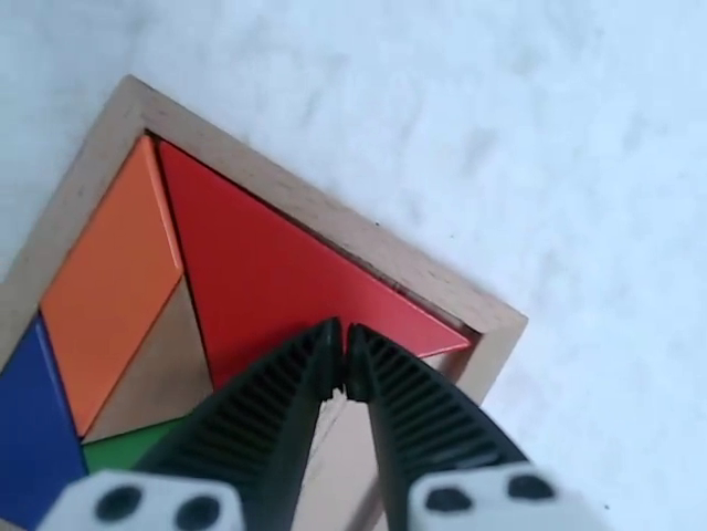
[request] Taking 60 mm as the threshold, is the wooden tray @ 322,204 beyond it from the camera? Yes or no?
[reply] yes
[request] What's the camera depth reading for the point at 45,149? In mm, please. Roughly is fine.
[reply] 128 mm
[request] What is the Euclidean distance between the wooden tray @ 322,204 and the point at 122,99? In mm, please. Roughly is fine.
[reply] 57 mm
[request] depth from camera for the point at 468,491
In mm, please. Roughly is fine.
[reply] 74 mm
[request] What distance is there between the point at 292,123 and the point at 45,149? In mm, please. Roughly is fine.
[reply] 63 mm
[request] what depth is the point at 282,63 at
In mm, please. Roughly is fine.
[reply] 136 mm
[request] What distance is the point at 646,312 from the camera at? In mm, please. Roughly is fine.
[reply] 155 mm
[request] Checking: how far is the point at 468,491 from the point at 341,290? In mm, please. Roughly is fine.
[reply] 71 mm
